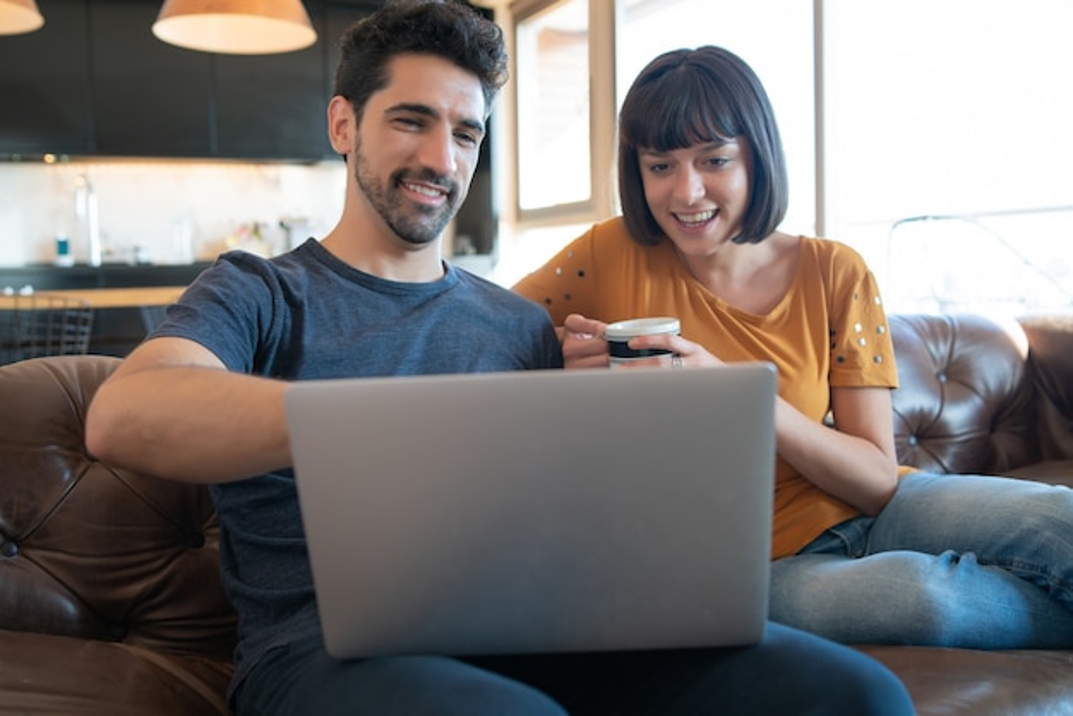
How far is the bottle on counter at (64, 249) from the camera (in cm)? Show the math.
Edges: (64, 233), (64, 266)
Physical size ≈ 18.6 cm
Size in pixels = 266 - 233 = 33 px
Focal length ≈ 930 px
Distance = focal length · physical size / size in pixels = 930 · 18.6 / 33 = 524.2 cm
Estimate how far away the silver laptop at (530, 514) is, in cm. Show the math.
Edges: (302, 520), (771, 504)
Physical size ≈ 36.7 cm
Size in pixels = √((771 - 302)² + (520 - 504)²) = 469 px
Distance = focal length · physical size / size in pixels = 930 · 36.7 / 469 = 72.8 cm
